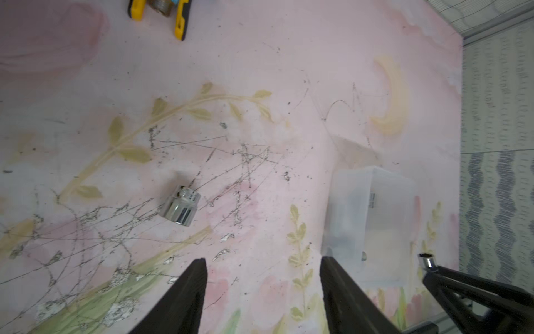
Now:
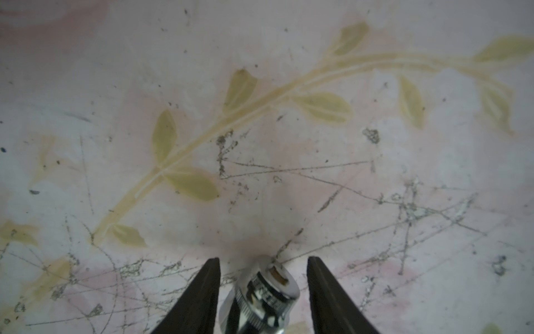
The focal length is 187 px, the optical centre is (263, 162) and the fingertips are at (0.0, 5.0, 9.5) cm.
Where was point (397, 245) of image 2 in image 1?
[245, 173]
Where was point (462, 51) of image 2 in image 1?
[248, 94]
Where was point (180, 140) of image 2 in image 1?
[126, 131]
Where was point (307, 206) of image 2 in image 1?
[200, 159]
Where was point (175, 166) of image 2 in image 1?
[123, 145]
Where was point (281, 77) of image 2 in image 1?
[179, 102]
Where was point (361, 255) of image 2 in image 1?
[230, 181]
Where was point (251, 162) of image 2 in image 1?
[168, 140]
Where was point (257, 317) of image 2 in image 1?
[185, 201]
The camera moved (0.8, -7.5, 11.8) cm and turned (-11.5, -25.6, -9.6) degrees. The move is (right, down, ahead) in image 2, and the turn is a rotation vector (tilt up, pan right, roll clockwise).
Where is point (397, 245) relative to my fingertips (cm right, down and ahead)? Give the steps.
In image 1: (245, 173)
Lens distortion: small
Without the rotation = (245, 173) rotated by (11.5, 25.6, 9.6) degrees = (333, 138)
Parallax in y = 138 - 245 = -107 px
Pixels from centre = 138 - 162 = -24 px
Depth = (focal length × move down - pixels from centre × move ahead) / parallax = (187 × (-7.5) - (-24) × 11.8) / (-107) = (-1402.5 - (-283.2)) / (-107) = -1119.3 / (-107) = 10.5 cm
Right of the camera ≈ 7.6 cm
Down from the camera ≈ 4.3 cm
Offset = (right, down, depth) - fingertips = (7.6, 4.3, 10.5) - (0.0, 5.0, 9.5) = (7.6, -0.7, 1.0) cm
Between the fingers? no
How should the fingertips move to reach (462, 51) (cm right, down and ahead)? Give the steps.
In image 1: (248, 94)
Lens distortion: small
Without the rotation = (248, 94) rotated by (11.5, 25.6, 9.6) degrees = (356, 45)
Parallax in x = 356 - 462 = -106 px
Pixels from centre = 356 - 263 = 93 px
Depth = (focal length × move right - pixels from centre × move ahead) / parallax = (187 × 0.8 - 93 × 11.8) / (-106) = (149.6 - 1097.4) / (-106) = -947.8 / (-106) = 8.9 cm
Right of the camera ≈ 9.5 cm
Down from the camera ≈ -5.0 cm
Offset = (right, down, depth) - fingertips = (9.5, -5.0, 8.9) - (0.0, 5.0, 9.5) = (9.5, -10.0, -0.6) cm
Between the fingers? no
